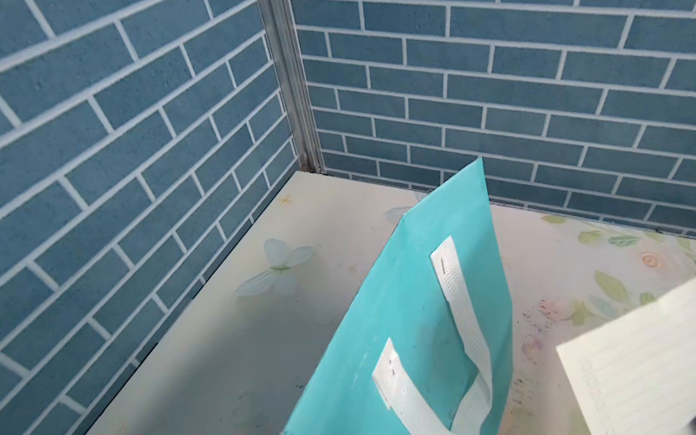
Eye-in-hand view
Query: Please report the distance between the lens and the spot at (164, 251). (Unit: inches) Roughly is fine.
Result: 20
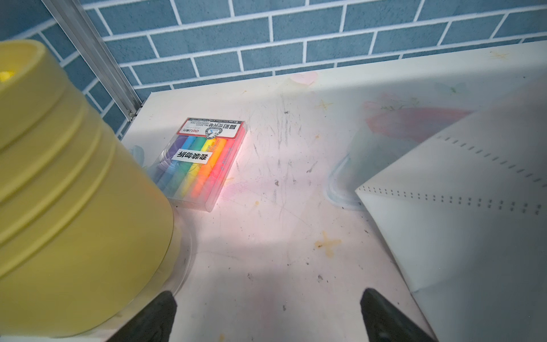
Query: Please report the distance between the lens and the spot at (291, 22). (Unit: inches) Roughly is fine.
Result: 13
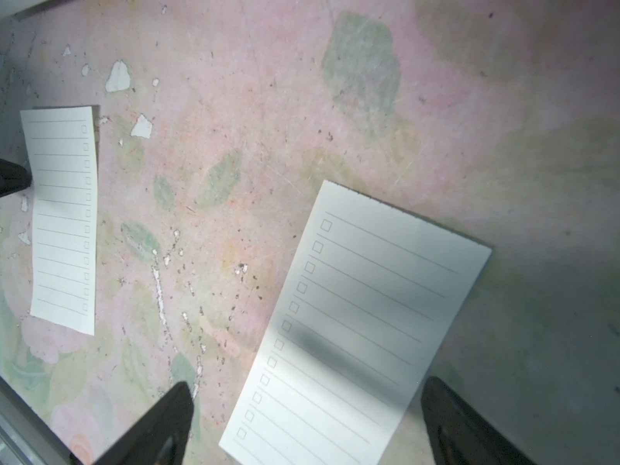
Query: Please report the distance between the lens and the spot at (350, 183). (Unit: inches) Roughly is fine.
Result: 5
